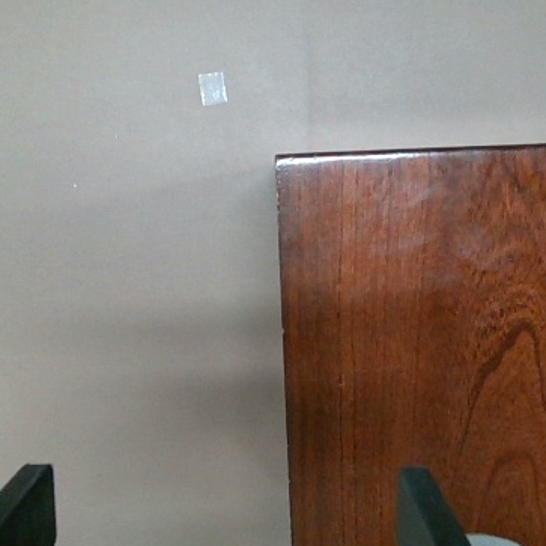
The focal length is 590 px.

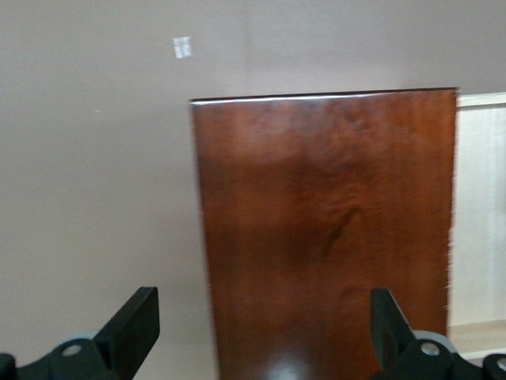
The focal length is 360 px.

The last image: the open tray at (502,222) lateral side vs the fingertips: right
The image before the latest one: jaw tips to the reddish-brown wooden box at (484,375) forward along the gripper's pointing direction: 8.4 inches
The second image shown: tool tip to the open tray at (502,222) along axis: 11.6 inches
